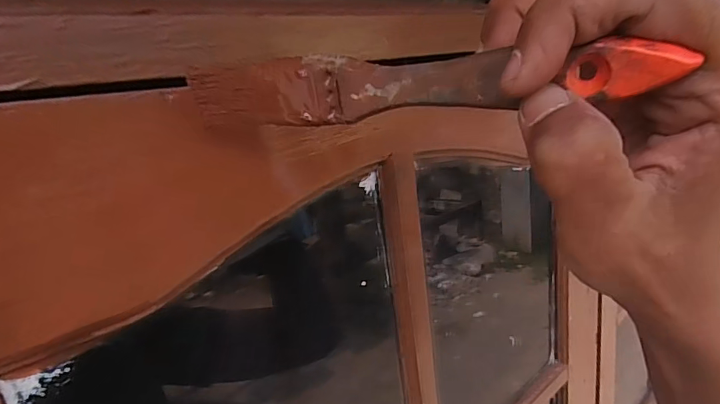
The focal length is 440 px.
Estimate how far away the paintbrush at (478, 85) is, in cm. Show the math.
Opposite edges: (193, 95), (701, 66)
Real size parallel to the image plane ≈ 17.2 cm
Size in the image = √((701 − 193)² + (95 − 66)²) = 509 px
Distance from the camera = focal length × real size ÷ size in the image = 440 × 17.2 ÷ 509 = 14.9 cm
